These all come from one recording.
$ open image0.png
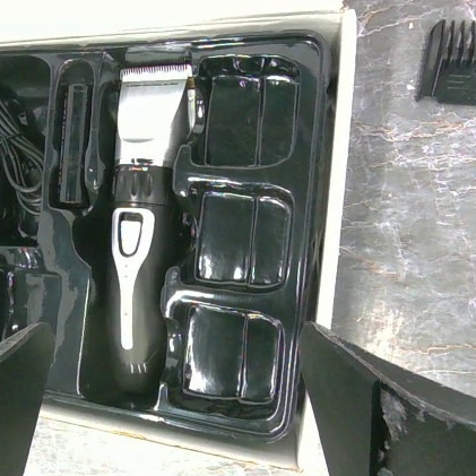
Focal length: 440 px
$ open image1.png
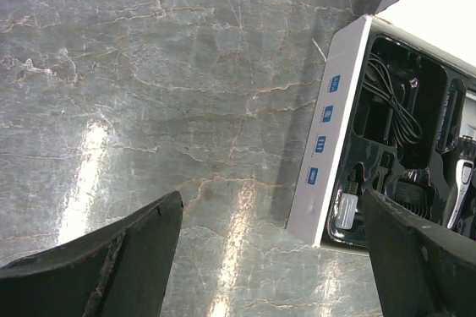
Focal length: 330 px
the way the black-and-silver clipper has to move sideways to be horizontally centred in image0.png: right.
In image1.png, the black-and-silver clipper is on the right.
